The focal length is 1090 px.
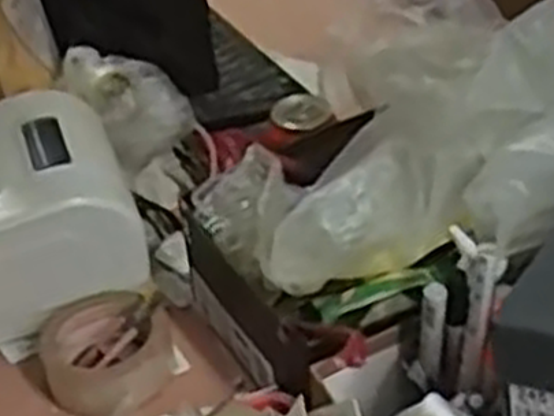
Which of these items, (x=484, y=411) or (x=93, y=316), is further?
(x=93, y=316)

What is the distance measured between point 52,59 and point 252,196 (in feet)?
1.157

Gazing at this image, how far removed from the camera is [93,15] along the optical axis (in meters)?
1.094

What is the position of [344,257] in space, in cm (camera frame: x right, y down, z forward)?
(4.7, 3.5, 76.7)

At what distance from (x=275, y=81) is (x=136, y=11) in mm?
157

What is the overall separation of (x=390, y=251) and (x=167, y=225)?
299mm

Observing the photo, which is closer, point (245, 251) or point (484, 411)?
point (484, 411)

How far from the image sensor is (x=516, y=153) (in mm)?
741

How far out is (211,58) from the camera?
3.811ft

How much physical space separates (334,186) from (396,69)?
0.492 feet

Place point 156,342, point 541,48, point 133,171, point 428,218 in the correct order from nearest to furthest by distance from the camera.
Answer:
point 541,48 → point 428,218 → point 156,342 → point 133,171

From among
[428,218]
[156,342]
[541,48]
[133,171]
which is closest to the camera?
[541,48]

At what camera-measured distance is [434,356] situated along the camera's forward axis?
725 mm

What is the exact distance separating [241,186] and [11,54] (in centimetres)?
32.4

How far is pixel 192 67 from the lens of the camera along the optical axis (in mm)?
1173

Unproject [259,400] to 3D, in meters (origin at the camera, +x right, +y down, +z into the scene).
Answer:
(-0.012, 0.134, 0.763)

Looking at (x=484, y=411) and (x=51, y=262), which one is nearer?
(x=484, y=411)

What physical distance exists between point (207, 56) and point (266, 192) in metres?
0.405

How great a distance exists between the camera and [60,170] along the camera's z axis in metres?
0.866

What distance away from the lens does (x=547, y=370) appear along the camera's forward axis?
580 millimetres

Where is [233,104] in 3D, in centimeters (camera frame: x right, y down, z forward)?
(-4.4, -10.3, 109.1)

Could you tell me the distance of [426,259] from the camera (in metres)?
0.765

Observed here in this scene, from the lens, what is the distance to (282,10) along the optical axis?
112.8 centimetres
